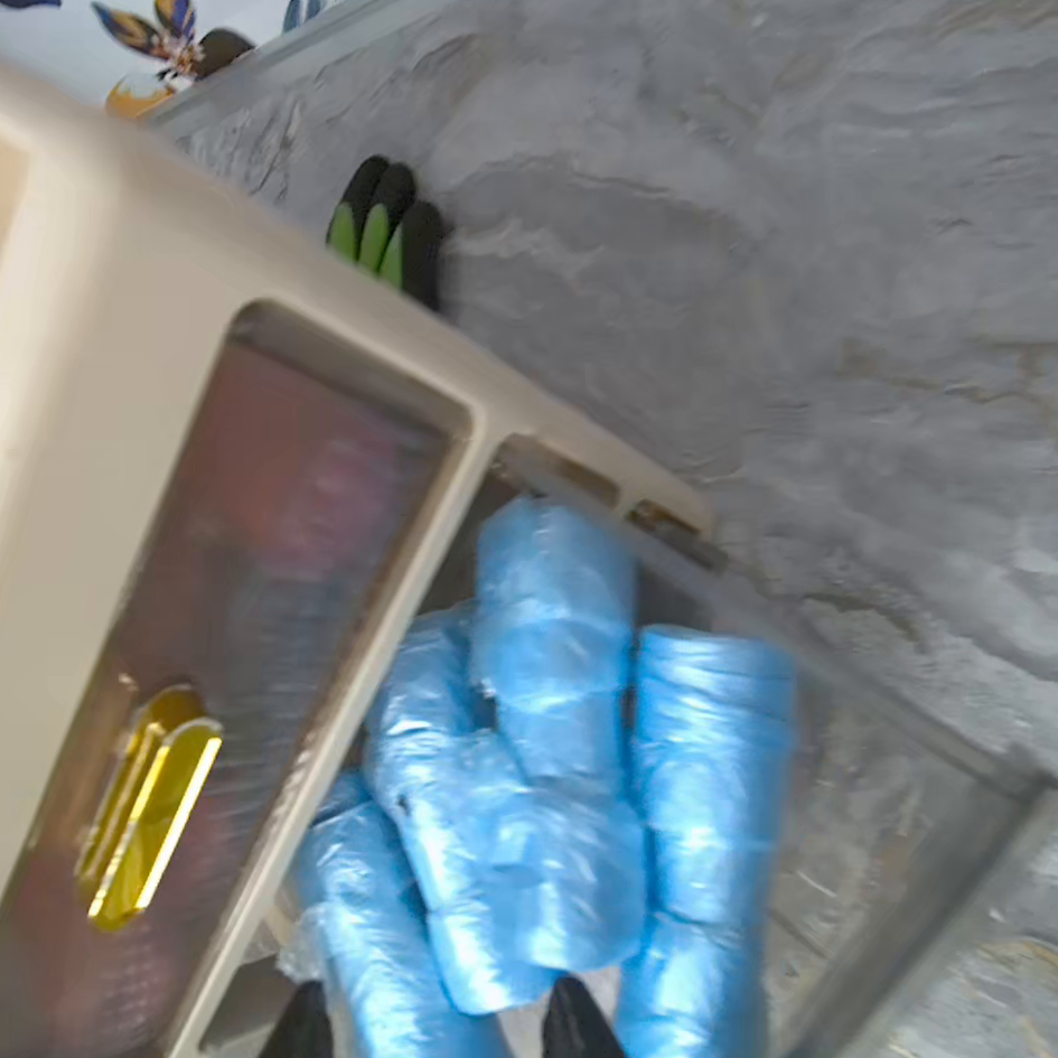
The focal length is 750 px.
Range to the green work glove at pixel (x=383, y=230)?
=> around 39.2 cm
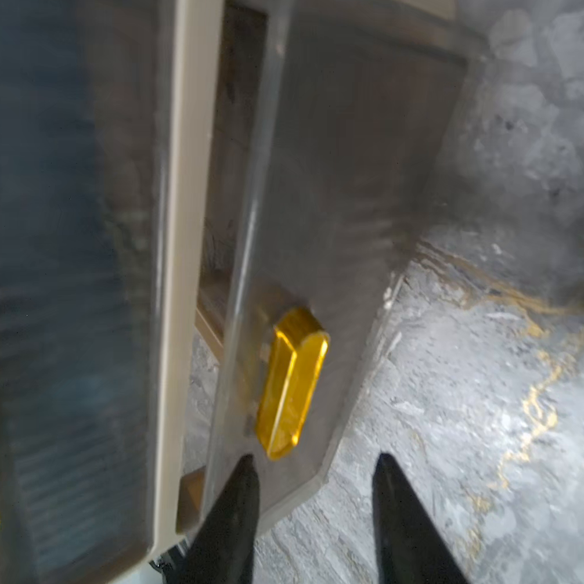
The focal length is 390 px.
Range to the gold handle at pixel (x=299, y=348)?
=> around 9.8 cm
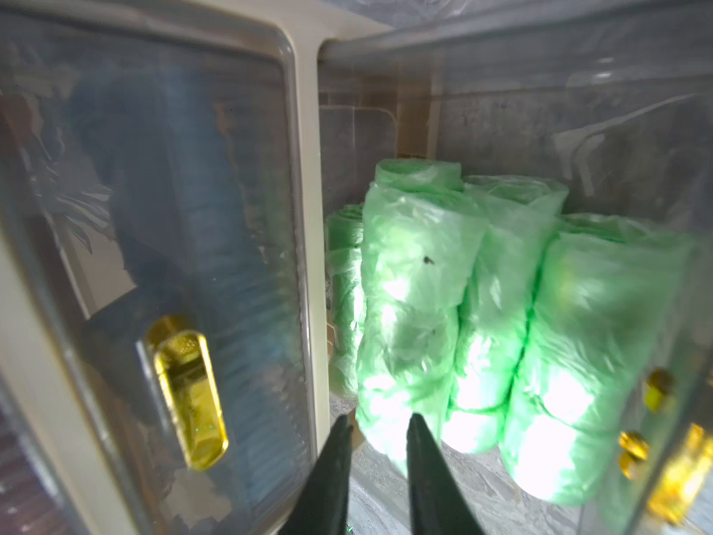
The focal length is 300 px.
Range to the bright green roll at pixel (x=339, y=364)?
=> around 16.6 cm
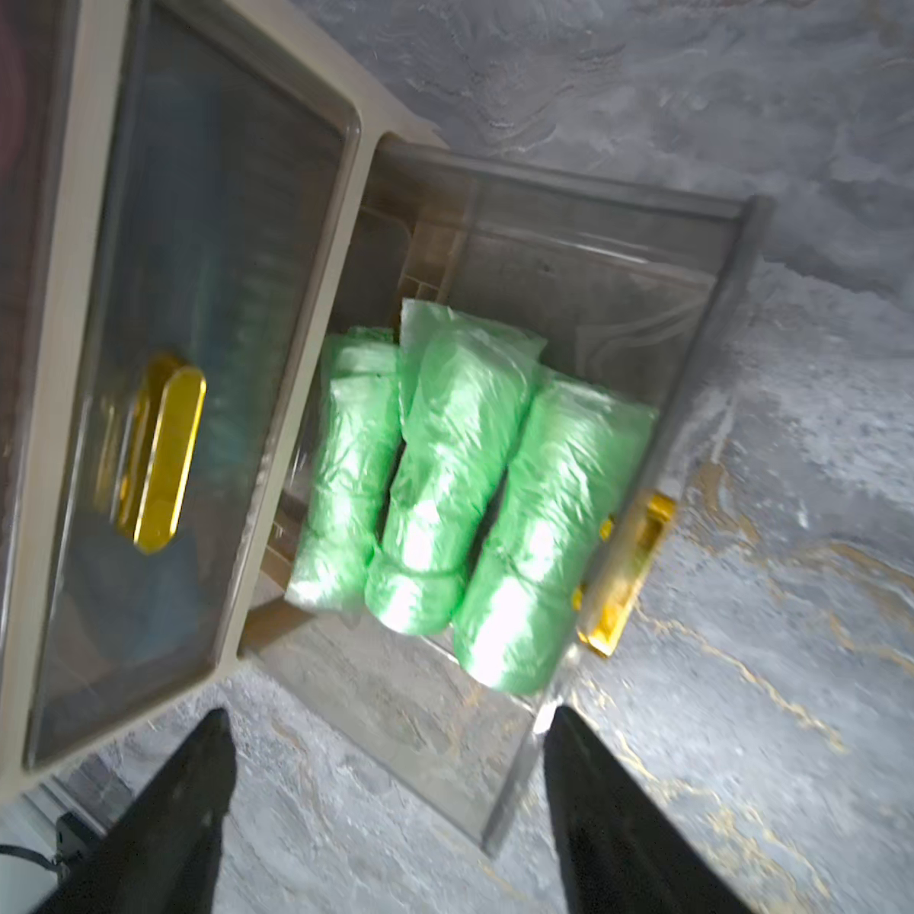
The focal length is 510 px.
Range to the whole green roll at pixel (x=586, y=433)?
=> around 15.8 cm
